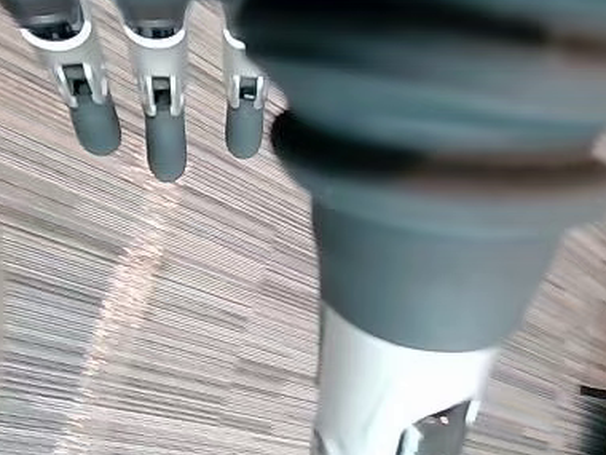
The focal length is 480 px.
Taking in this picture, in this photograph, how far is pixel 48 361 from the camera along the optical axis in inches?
20.23

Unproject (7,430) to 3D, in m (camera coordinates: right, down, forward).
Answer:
(-0.323, 0.221, 0.482)

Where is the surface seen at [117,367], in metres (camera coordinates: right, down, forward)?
(-0.230, 0.173, 0.566)

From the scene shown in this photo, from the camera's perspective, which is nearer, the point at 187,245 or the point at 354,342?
the point at 354,342

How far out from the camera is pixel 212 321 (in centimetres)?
65.4

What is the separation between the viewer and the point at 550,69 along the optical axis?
54 millimetres

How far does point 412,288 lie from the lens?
69 millimetres

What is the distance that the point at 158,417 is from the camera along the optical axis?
0.598 meters

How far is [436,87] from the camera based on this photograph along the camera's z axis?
5.3 centimetres

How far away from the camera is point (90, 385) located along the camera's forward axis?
0.542m

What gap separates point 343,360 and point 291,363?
0.679 m

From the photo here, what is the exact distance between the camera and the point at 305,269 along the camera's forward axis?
0.760 metres

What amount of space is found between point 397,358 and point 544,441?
1329 millimetres

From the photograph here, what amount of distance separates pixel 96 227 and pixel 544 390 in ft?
3.601

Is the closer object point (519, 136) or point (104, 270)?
point (519, 136)

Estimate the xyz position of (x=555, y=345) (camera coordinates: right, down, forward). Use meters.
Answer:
(0.601, 0.286, 1.231)

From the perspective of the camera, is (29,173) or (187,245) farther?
(187,245)

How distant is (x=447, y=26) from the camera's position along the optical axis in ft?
0.170

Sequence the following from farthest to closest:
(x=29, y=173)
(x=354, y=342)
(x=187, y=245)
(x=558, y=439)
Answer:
(x=558, y=439) → (x=187, y=245) → (x=29, y=173) → (x=354, y=342)

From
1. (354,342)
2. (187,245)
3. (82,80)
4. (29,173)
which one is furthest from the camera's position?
(187,245)

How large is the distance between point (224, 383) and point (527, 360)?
0.787 meters

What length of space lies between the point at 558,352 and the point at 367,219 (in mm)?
1358

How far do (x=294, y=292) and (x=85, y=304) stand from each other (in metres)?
0.315
